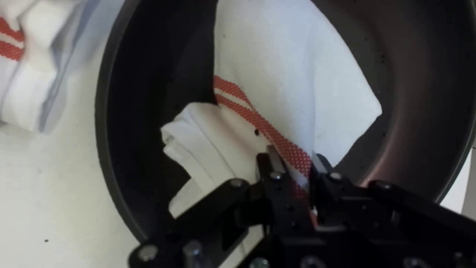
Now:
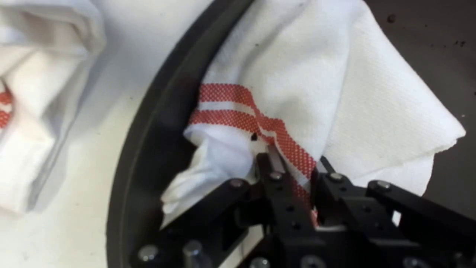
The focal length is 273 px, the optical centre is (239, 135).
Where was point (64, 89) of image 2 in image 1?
[62, 30]
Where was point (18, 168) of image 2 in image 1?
[30, 93]
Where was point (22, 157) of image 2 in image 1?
[33, 84]
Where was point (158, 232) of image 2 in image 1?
on the gripper
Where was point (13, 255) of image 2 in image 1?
[29, 170]
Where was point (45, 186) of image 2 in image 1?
[50, 112]
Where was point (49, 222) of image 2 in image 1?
[56, 141]
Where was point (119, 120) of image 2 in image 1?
hidden
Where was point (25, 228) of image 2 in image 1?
[37, 147]
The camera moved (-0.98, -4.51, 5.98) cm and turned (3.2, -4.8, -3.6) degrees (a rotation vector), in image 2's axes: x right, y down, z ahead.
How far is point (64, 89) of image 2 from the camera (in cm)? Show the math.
In image 1: (62, 30)
Lens distortion: small
Without the rotation = (62, 30) rotated by (-3.2, 4.8, 3.6) degrees = (102, 42)
Parallax in y = 42 − 89 = -47 px
Pixels from centre = 42 − 135 = -93 px
Depth = (focal length × move down − pixels from centre × move ahead) / parallax = (273 × (-4.51) − (-93) × 5.98) / (-47) = (-1231.23 − (-556.14)) / (-47) = -675.09 / (-47) = 14.4 cm
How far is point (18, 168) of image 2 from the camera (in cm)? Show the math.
In image 1: (30, 93)
Lens distortion: small
Without the rotation = (30, 93) rotated by (-3.2, 4.8, 3.6) degrees = (68, 99)
Parallax in y = 99 − 168 = -69 px
Pixels from centre = 99 − 135 = -36 px
Depth = (focal length × move down − pixels from centre × move ahead) / parallax = (273 × (-4.51) − (-36) × 5.98) / (-69) = (-1231.23 − (-215.28)) / (-69) = -1015.95 / (-69) = 14.7 cm
